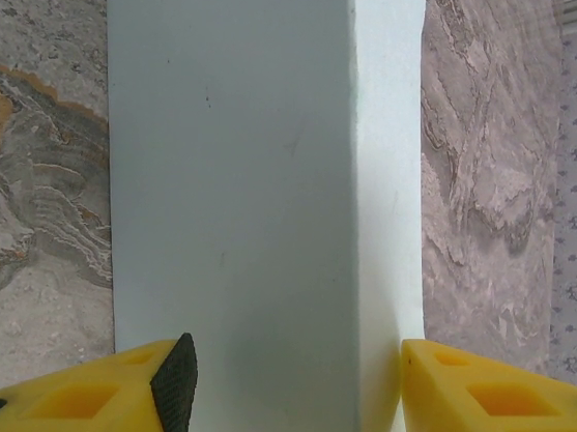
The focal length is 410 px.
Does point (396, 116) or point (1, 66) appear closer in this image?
point (396, 116)

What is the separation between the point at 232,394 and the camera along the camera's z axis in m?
0.106

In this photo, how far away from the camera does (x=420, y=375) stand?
0.077 m

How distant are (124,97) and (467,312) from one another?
35.8cm

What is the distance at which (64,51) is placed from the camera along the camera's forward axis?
0.427ft

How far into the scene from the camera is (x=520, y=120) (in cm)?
48.9

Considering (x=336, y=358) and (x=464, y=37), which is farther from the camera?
(x=464, y=37)

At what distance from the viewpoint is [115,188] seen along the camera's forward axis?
13.9 centimetres

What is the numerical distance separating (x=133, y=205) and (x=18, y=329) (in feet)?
0.167

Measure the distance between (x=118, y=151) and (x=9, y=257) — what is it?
4.6 centimetres

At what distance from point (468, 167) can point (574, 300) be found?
17.28 inches

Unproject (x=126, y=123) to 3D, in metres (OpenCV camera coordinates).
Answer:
(-0.053, -0.030, 0.133)

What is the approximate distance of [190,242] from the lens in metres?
0.114

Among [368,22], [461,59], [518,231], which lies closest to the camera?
[368,22]

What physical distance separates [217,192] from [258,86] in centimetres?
2.9

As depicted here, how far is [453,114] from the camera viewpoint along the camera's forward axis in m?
0.348

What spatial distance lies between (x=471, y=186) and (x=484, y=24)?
0.545 feet

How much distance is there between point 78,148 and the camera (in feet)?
0.441

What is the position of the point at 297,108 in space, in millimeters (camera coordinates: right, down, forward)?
(2, -23, 88)

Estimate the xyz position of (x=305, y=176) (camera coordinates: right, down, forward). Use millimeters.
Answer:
(4, -8, 87)

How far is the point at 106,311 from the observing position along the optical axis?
143 mm

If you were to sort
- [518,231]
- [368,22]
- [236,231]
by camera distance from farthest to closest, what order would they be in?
[518,231] > [236,231] > [368,22]

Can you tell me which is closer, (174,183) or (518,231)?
(174,183)
